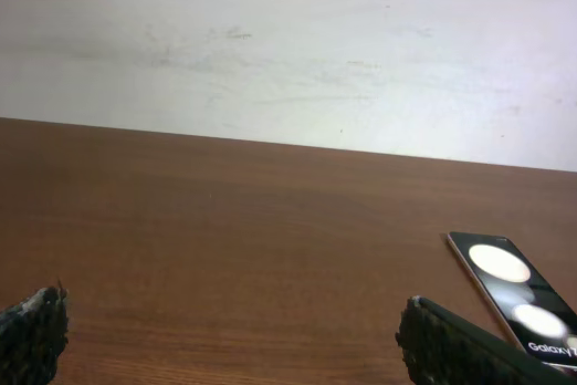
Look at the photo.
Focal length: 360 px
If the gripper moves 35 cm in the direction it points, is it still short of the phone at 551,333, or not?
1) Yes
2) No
2)
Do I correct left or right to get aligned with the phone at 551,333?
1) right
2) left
1)
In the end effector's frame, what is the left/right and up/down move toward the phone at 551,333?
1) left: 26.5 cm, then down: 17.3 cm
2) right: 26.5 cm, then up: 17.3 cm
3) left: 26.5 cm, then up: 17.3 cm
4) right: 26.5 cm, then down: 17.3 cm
4)
